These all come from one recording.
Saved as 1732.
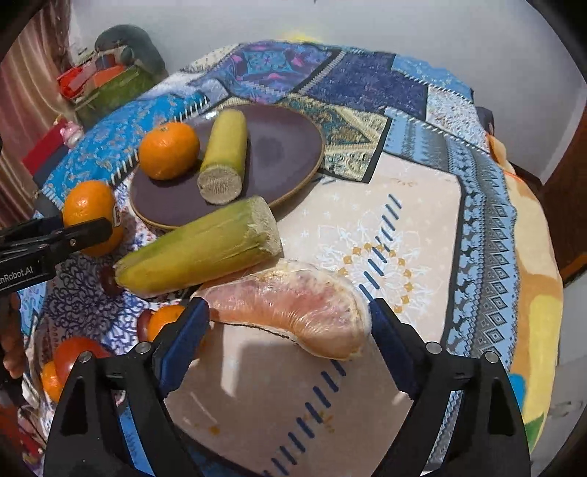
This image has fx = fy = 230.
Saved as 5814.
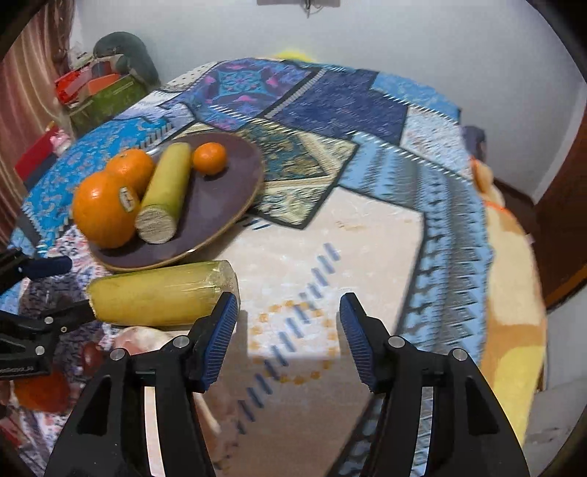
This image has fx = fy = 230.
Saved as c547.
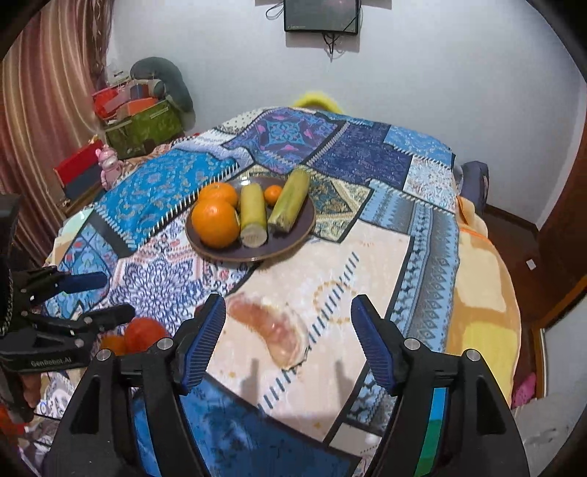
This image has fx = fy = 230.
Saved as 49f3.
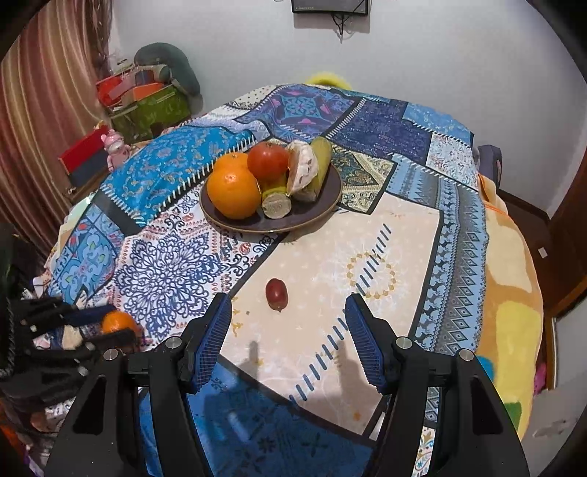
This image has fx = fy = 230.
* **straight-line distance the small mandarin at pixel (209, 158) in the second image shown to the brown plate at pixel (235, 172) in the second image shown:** 3.0 cm
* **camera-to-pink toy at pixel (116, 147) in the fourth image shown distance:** 67.1 cm
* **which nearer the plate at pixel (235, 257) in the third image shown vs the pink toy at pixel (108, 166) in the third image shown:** the plate
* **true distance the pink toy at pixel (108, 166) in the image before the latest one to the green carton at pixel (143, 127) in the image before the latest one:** 58.5 cm
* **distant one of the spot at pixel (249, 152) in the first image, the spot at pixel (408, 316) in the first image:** the spot at pixel (249, 152) in the first image
